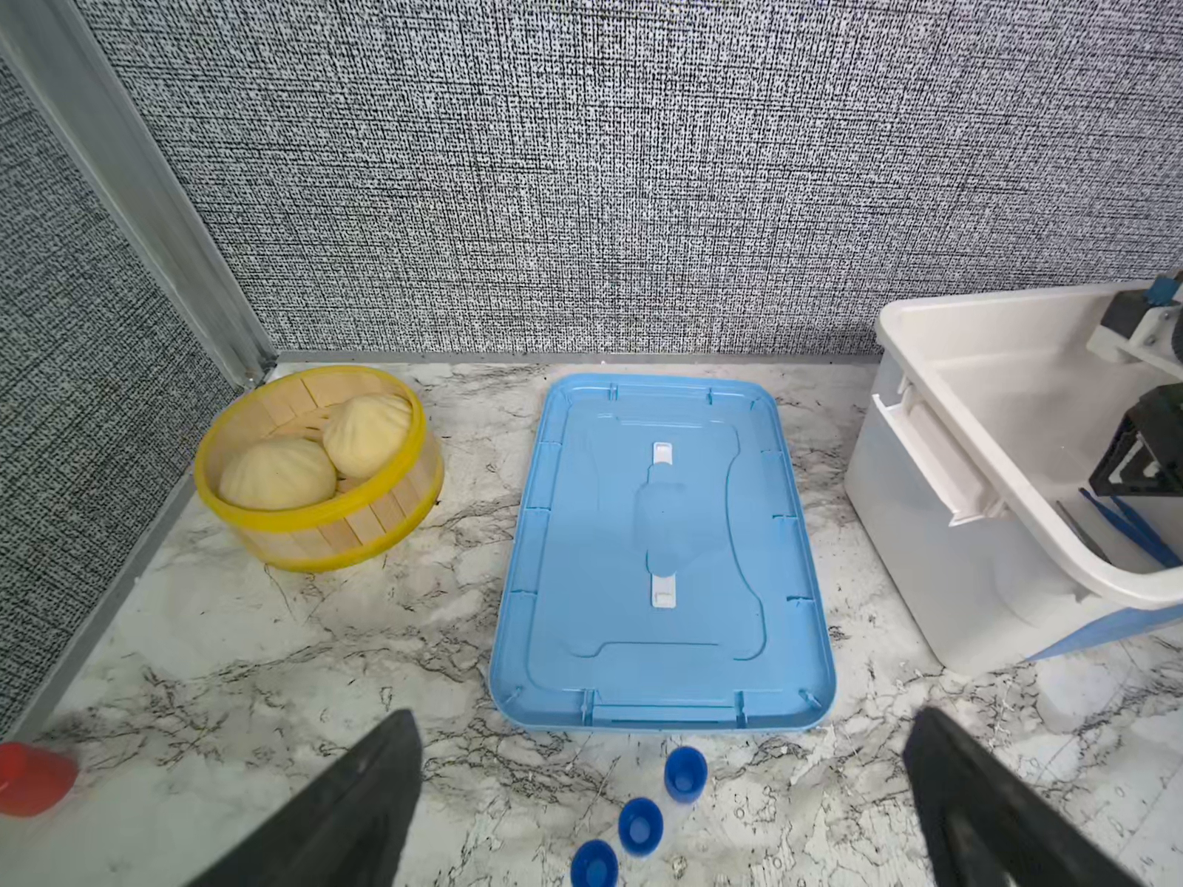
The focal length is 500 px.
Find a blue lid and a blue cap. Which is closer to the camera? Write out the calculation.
Blue lid: pixel (662, 626), depth ≈ 37.7 cm
Blue cap: pixel (687, 771), depth ≈ 18.5 cm
Compare the depths: 18.5 < 37.7
Closer to the camera: blue cap
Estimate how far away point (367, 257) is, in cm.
52.9
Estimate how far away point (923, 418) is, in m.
0.327
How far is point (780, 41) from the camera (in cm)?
43.0
